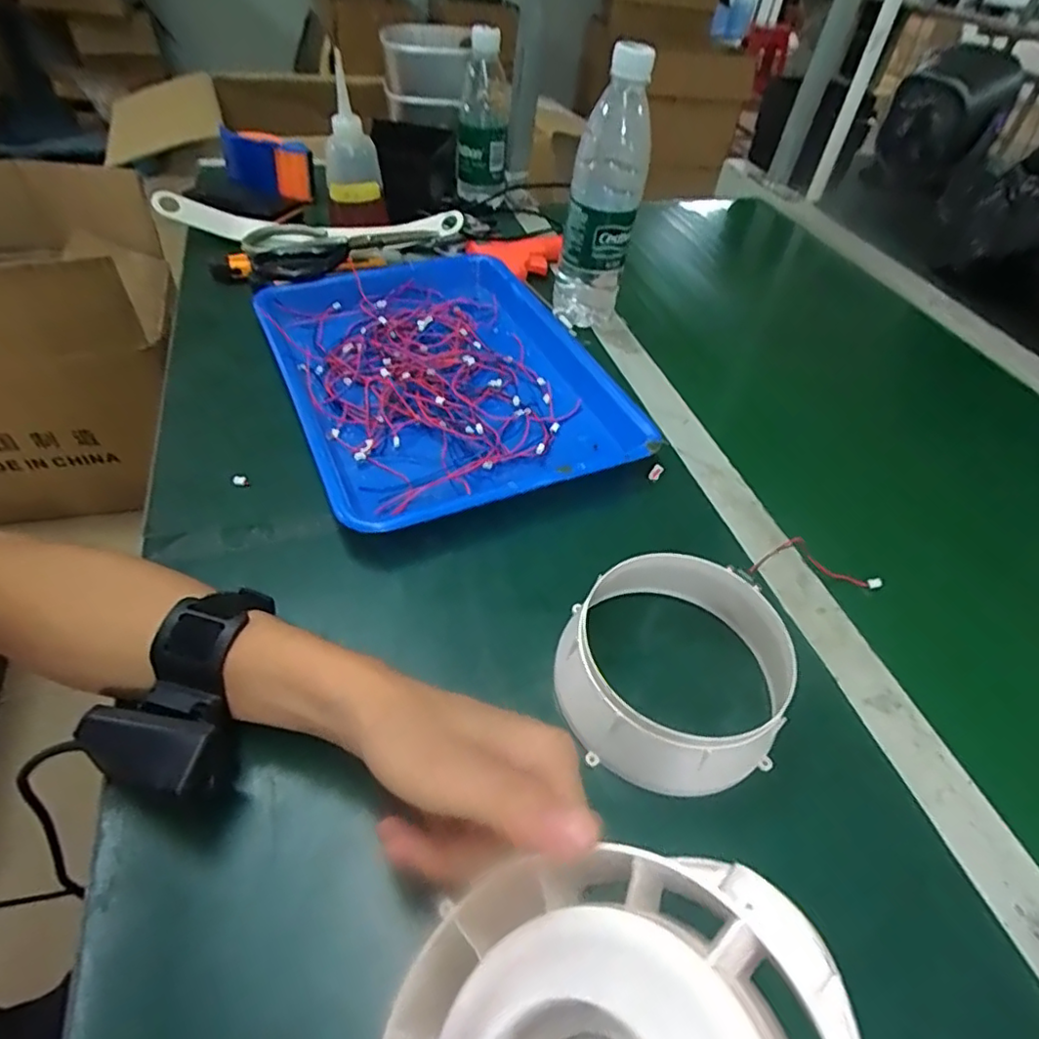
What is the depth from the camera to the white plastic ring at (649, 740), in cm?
33.0
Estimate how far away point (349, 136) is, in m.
0.644
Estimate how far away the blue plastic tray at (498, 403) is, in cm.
53.2
